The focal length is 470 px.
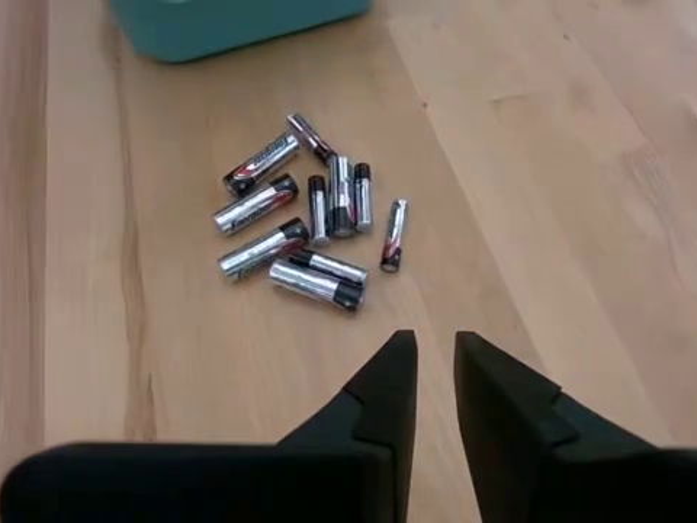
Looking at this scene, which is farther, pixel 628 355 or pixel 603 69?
pixel 603 69

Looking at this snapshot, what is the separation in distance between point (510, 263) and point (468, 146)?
87mm

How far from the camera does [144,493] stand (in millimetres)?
36

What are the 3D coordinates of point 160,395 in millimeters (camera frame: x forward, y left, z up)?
(232, 89, -64)

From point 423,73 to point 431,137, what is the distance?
2.33 inches

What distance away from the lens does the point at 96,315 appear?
25.2 centimetres

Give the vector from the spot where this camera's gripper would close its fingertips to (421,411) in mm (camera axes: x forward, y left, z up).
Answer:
(117, -15, -54)

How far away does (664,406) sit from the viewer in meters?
0.222

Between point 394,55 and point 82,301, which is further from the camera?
point 394,55

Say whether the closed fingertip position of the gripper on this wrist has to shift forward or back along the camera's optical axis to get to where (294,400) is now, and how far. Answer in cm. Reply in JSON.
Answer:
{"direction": "forward", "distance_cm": 12.2}

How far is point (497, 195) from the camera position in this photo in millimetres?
282

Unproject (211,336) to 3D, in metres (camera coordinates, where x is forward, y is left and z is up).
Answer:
(0.245, 0.069, -0.038)

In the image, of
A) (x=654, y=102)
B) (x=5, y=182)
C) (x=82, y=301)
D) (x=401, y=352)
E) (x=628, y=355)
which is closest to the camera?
(x=401, y=352)

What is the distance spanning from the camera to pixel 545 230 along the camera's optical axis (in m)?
0.270

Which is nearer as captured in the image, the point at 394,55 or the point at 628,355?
the point at 628,355

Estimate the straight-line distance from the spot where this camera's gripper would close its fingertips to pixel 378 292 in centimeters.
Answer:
14.7

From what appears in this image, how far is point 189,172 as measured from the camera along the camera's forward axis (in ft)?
0.960

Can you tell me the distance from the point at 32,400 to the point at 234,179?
0.480 ft

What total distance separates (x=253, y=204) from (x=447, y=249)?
0.113 meters

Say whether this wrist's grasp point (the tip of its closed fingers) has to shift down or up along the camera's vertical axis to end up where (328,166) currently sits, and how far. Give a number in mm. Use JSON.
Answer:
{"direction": "up", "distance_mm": 77}

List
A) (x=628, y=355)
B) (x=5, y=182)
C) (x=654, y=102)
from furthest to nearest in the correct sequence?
(x=654, y=102) → (x=5, y=182) → (x=628, y=355)

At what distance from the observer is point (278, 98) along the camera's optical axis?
32.1 centimetres

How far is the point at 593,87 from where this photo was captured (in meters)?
0.324

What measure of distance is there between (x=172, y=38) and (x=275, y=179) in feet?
0.381

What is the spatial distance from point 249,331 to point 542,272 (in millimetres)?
164

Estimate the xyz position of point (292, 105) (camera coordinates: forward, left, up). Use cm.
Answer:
(31.7, 3.6, 10.4)

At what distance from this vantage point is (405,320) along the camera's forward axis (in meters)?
0.246
